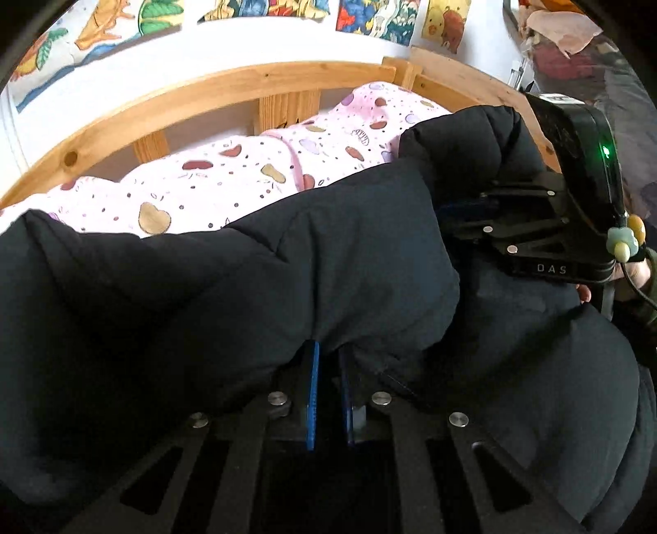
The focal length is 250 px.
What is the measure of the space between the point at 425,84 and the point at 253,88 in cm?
37.9

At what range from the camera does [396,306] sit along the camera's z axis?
119 mm

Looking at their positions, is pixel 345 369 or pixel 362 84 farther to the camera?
pixel 362 84

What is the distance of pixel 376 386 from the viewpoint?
84 mm

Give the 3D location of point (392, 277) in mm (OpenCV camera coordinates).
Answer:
(34, -4, 123)

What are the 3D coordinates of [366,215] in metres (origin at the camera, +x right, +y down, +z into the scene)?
(0.022, -0.038, 0.130)

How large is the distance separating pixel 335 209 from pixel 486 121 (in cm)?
20.2

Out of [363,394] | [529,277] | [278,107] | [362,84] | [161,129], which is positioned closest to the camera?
[363,394]

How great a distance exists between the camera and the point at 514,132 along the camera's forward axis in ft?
0.529

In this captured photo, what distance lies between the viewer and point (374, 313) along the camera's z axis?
0.114m

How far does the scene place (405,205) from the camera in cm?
14.3

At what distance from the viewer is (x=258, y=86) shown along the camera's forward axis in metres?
0.264

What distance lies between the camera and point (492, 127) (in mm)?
170

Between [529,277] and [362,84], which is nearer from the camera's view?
[529,277]

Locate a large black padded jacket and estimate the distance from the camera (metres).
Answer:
(246, 279), 0.100 metres

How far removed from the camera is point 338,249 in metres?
0.118

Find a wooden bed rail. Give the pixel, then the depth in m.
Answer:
(205, 94), 0.227 m

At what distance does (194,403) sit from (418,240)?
0.139 m

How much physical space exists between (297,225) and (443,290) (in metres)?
0.086
